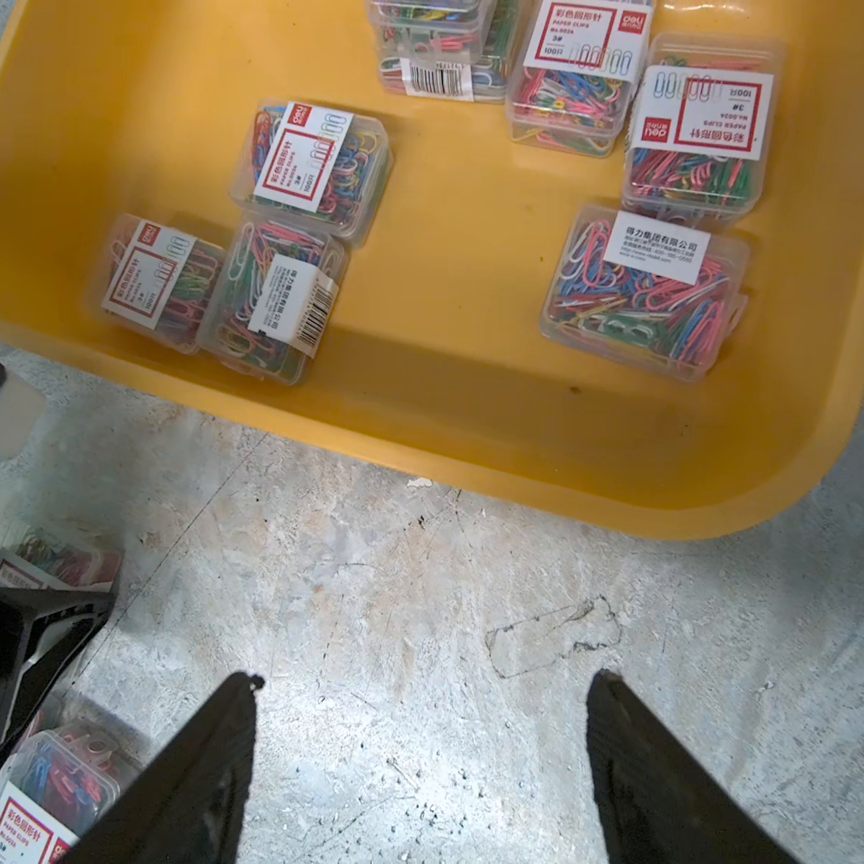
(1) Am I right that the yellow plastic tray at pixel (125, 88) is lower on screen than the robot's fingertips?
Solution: No.
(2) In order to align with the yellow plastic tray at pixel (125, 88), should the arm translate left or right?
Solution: left
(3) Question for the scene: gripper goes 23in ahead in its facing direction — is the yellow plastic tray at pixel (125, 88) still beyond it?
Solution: No.
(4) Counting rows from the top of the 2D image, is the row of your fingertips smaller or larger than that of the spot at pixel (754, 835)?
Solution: Smaller.
